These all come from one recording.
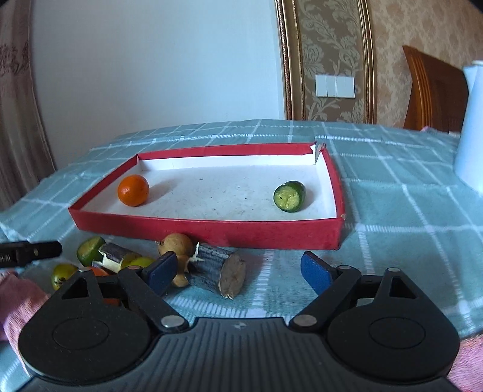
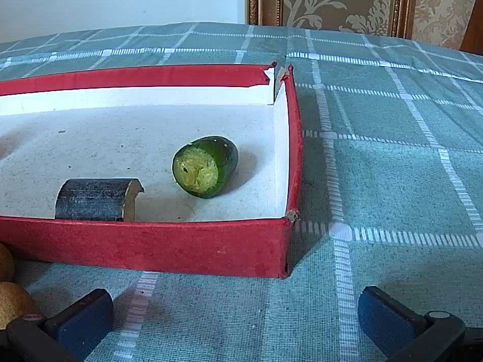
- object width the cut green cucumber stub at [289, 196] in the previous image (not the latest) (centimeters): 3
